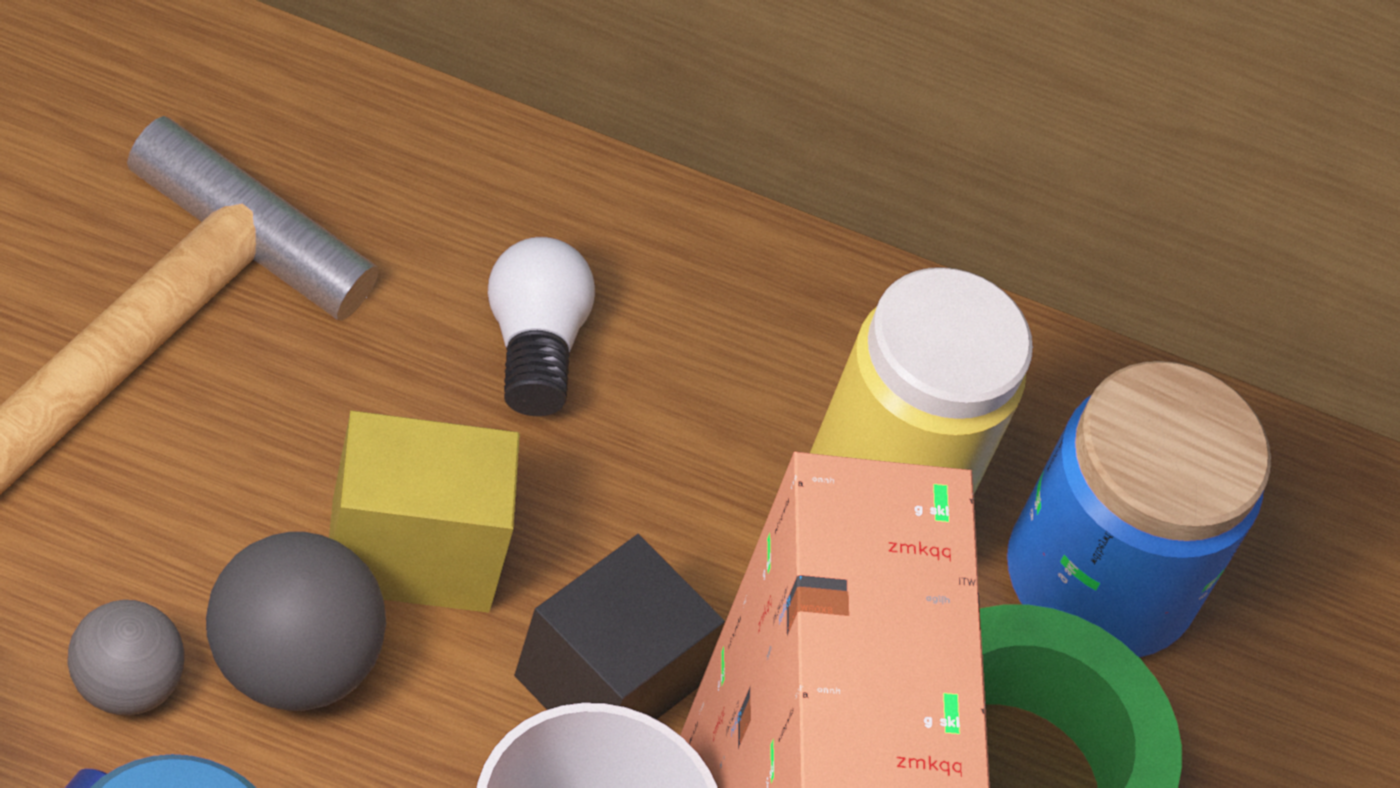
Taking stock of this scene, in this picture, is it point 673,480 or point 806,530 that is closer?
point 806,530

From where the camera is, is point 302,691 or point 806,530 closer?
point 806,530

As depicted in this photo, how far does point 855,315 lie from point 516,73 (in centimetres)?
103.0

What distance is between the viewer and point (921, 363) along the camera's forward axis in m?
1.266

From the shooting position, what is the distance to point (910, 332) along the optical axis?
127.2 cm

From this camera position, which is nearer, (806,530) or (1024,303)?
(806,530)

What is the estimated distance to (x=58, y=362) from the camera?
4.405 ft

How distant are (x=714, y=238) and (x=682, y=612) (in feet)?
0.735

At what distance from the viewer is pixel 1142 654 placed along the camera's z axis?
1.384m

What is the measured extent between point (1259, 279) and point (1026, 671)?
1.183m

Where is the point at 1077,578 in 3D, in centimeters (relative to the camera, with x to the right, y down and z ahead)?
(14.7, 7.2, 134.9)

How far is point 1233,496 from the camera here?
131.4 cm

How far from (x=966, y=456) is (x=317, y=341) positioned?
28.0cm

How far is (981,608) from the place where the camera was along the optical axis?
1.334 meters

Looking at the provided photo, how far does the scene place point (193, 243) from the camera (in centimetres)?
138.5

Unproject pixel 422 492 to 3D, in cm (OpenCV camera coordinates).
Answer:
(-10.4, 3.7, 129.4)

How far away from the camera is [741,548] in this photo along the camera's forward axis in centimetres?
138.5

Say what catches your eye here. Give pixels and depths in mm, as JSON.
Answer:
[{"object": "ball", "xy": [295, 621], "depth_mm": 1256}, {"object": "block", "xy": [620, 636], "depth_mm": 1290}]
